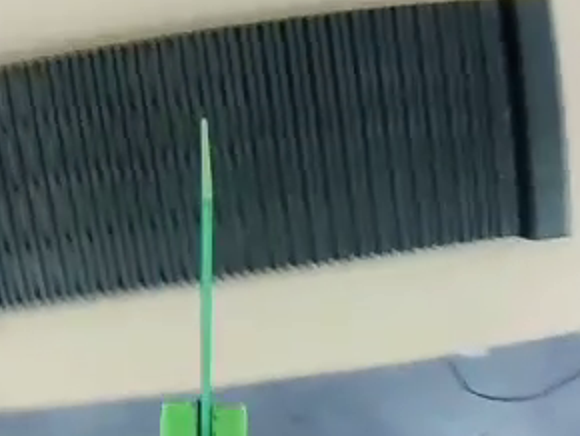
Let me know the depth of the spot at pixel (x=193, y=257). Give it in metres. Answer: 0.515
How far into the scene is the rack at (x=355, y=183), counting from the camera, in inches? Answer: 20.2
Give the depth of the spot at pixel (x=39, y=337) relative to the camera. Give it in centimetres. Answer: 53.1
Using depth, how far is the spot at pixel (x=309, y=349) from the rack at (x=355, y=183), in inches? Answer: 5.4
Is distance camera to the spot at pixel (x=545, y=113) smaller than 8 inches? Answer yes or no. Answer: no
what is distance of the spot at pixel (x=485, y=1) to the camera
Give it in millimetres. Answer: 499
